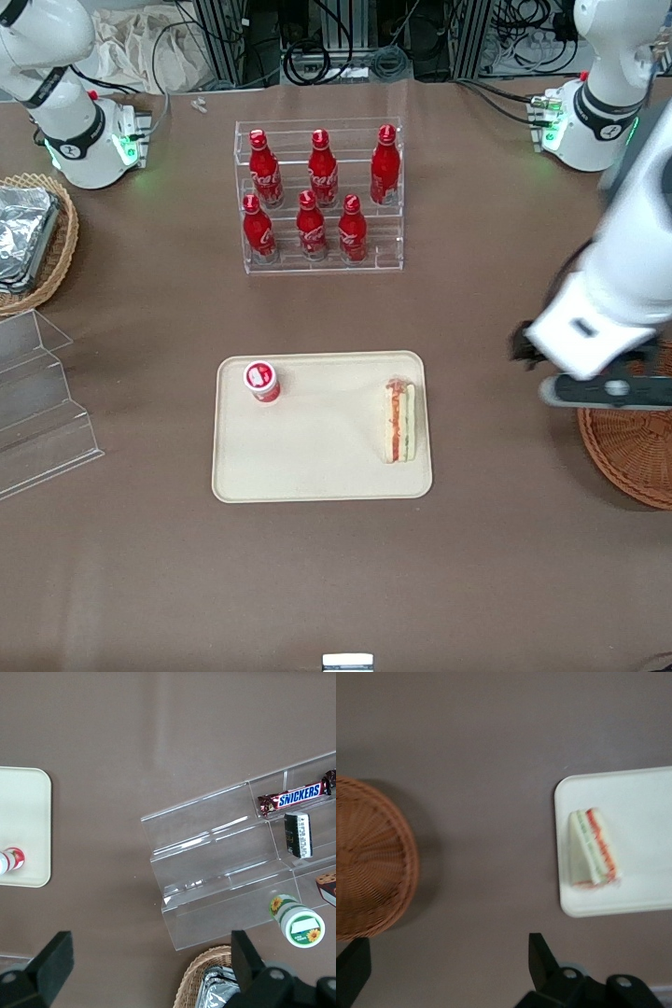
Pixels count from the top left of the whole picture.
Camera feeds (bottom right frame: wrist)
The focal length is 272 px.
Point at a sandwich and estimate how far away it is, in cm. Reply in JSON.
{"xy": [593, 848], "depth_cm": 47.5}
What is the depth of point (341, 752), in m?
0.498
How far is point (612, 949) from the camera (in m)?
0.540
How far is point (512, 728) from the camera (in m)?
0.488
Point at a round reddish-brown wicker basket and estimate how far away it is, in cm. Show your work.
Position in the image: (337, 857)
Opposite edges: (341, 776), (341, 939)
Size in pixels = 939 - 776 = 163 px
True size ≈ 28.9 cm
Distance = focal length × true size / size in pixels = 272 × 28.9 / 163 = 48.2 cm
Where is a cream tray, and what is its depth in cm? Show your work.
Position in the image: (655, 794)
Opposite edges: (630, 771), (642, 911)
Size in pixels = √((642 - 630)² + (911 - 771)²) = 141 px
True size ≈ 27.1 cm
Distance = focal length × true size / size in pixels = 272 × 27.1 / 141 = 52.3 cm
